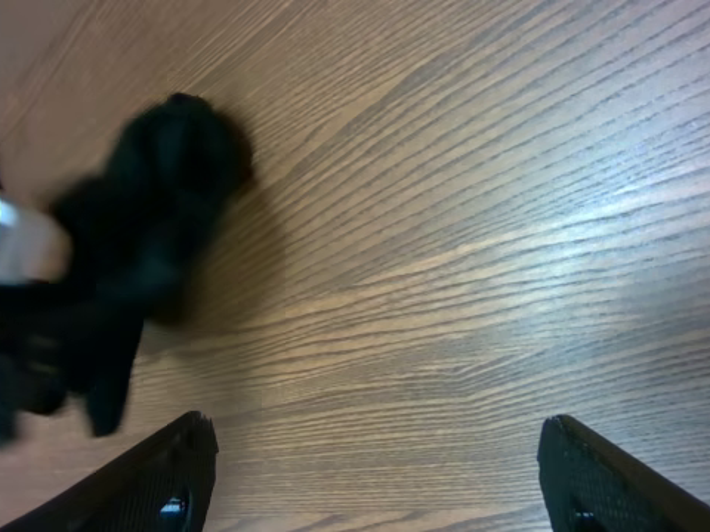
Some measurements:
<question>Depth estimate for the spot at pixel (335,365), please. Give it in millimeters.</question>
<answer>362 mm</answer>
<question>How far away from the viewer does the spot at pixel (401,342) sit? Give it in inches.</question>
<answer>13.0 in</answer>
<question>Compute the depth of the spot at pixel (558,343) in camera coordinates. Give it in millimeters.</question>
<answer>273 mm</answer>
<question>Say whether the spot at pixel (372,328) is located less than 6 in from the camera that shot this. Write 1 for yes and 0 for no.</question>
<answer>0</answer>
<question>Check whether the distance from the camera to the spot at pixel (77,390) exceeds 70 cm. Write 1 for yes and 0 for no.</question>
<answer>0</answer>
